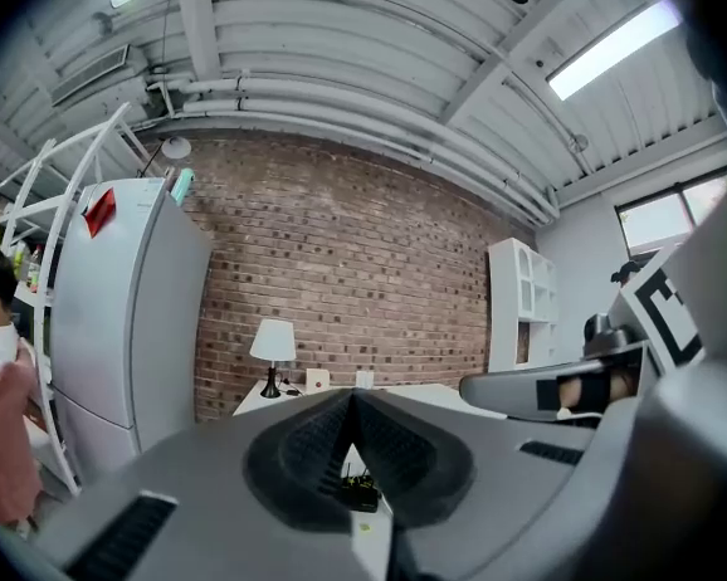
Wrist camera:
1. Is it the case that the desk @ <255, 401> is closer to the camera than the point at <244, 162>?
(A) No
(B) Yes
(B) Yes
2. Which object, the point at <307, 132> or the point at <501, 198>, has more distance to the camera?
(A) the point at <307, 132>
(B) the point at <501, 198>
(B) the point at <501, 198>
3. From this vantage point, how far off is the point at <284, 248>?
(A) 623 millimetres
(B) 1616 millimetres
(C) 1003 millimetres
(C) 1003 millimetres
4. How far into the scene is the point at <292, 267>, counting from the camera?
(A) 420 millimetres
(B) 650 millimetres
(C) 1005 millimetres
(C) 1005 millimetres
5. depth from camera for the point at <380, 152>
(A) 778 millimetres
(B) 459 millimetres
(C) 1319 millimetres
(D) 271 millimetres
(C) 1319 millimetres
6. Give me the direct distance from the point at <307, 132> to the desk @ <255, 401>.
(A) 1685 millimetres
(B) 2415 millimetres
(A) 1685 millimetres
